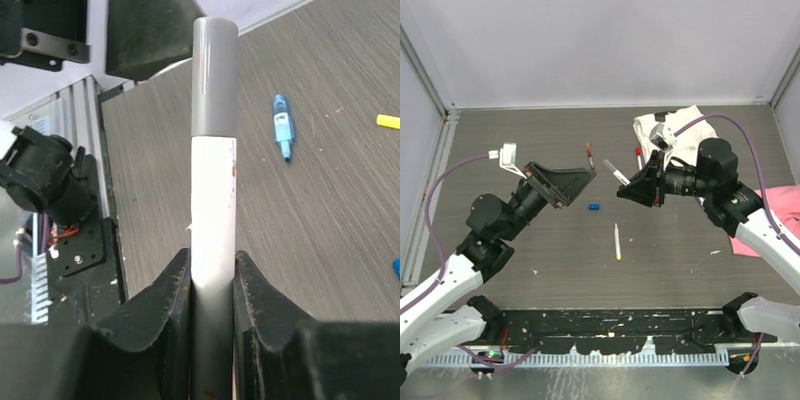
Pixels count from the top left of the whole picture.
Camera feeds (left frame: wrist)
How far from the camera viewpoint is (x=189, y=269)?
0.121 metres

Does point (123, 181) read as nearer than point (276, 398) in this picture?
No

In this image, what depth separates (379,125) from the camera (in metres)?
0.489

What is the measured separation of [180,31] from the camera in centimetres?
16.0

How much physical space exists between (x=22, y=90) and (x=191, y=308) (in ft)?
2.564

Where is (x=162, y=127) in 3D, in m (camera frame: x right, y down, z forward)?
(-0.057, -0.113, 0.636)

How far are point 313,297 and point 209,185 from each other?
34.2cm

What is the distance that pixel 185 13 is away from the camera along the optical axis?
0.158 metres

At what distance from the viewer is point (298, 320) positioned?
0.082 meters

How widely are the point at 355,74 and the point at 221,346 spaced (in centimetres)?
53.2

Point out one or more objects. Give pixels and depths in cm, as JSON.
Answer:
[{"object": "grey-capped pen", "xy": [212, 157], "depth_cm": 10.6}]

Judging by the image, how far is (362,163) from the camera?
1.549 ft

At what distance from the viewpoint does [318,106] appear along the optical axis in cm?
54.2

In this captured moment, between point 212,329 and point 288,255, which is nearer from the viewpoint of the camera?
point 212,329

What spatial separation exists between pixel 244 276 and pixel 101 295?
432mm

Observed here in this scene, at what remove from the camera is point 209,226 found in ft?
0.352

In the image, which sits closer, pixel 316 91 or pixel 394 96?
pixel 394 96

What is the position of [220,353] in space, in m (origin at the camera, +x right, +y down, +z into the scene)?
(0.006, 0.041, 0.106)
